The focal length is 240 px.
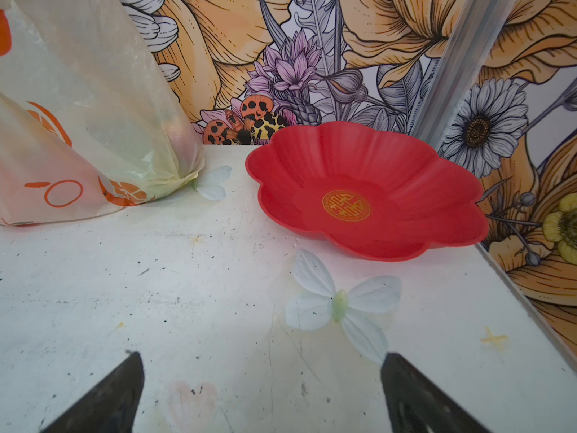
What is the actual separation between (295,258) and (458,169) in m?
0.22

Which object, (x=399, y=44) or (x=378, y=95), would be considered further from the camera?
(x=378, y=95)

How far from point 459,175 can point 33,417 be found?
1.405ft

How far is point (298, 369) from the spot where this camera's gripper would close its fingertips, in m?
0.10

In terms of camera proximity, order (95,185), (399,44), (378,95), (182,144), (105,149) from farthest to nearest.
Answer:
(378,95) → (399,44) → (182,144) → (95,185) → (105,149)

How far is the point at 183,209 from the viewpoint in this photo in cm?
29.4

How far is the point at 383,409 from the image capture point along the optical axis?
167 mm

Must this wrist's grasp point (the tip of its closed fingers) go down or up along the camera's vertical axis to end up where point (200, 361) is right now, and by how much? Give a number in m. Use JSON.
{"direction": "down", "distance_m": 0.047}

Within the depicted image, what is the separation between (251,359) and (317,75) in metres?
0.38

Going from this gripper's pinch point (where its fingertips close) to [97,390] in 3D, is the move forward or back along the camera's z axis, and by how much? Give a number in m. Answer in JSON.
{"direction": "back", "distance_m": 0.025}

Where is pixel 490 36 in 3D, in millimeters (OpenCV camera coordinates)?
(257, -217, 358)

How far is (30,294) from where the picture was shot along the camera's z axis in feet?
0.63

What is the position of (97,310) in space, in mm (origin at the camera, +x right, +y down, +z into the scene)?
(-166, 76, 190)

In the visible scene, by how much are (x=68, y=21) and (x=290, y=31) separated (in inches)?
10.30

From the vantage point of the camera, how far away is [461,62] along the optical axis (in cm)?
38.4

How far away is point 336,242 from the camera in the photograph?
20.9cm

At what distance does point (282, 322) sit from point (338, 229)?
126mm

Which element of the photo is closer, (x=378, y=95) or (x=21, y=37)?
(x=21, y=37)

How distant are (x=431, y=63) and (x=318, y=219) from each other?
304 mm

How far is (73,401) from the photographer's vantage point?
0.14 m

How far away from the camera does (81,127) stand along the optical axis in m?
0.20

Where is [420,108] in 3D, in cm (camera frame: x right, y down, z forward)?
(21.7, -16.6, 44.1)

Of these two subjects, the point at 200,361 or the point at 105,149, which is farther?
the point at 105,149

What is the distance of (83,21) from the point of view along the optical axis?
0.643 ft

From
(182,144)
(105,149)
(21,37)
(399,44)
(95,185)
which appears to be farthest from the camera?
(399,44)

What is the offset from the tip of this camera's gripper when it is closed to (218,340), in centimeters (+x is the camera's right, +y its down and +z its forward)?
(-4.5, 3.8, 9.4)

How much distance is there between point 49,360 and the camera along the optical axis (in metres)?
0.16
